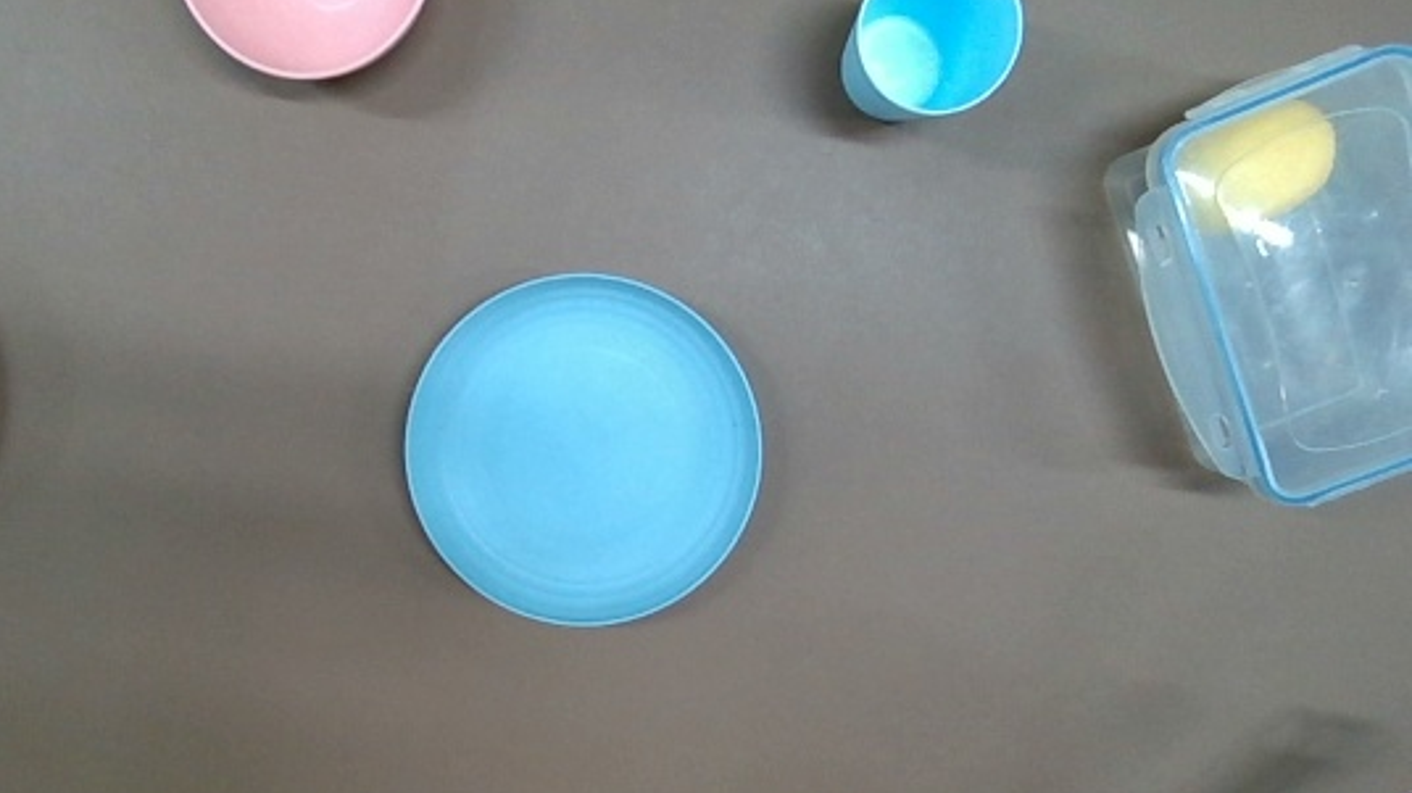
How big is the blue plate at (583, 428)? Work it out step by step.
Real size ≈ 20.1 cm
Edge pixels: (407, 450), (760, 450)
Size in the image = 760 - 407 = 353 px
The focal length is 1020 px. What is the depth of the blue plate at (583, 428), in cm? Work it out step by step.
Distance from the camera = focal length × real size / size in the image = 1020 × 20.1 / 353 = 58.1 cm
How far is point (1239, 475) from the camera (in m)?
0.53
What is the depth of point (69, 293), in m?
0.59
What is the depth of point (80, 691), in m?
0.63
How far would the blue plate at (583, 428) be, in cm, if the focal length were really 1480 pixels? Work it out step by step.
Distance from the camera = focal length × real size / size in the image = 1480 × 20.1 / 353 = 84.3 cm
